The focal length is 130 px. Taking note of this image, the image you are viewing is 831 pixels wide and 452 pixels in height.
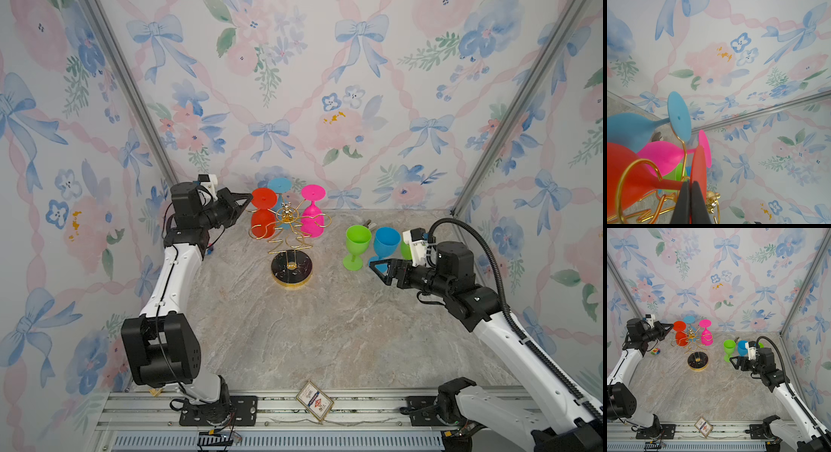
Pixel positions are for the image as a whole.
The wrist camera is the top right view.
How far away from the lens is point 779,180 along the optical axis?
2.686 feet

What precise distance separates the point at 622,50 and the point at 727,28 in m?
0.288

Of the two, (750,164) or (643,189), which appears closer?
(643,189)

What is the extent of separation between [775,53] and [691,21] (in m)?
0.325

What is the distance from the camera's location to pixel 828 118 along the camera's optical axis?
890 mm

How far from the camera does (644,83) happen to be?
427 mm

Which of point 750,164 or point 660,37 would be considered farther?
point 750,164

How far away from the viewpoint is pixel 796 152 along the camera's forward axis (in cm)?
85.6

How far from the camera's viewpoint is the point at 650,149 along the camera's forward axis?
261mm

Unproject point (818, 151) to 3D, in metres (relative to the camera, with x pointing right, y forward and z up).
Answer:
(0.516, 0.839, -0.202)

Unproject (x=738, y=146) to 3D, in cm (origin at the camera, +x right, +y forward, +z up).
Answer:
(11.9, 92.5, -21.6)

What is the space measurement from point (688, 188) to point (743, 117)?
2.938 feet

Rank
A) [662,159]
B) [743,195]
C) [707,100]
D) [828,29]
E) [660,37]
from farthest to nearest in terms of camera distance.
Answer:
[743,195], [707,100], [828,29], [660,37], [662,159]

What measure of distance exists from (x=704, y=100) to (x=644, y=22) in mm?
427

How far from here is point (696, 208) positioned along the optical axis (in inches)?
2.62

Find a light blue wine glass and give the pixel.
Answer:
[619,129]

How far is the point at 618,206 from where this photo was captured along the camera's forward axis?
7.9 cm

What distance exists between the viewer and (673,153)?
26.9 centimetres
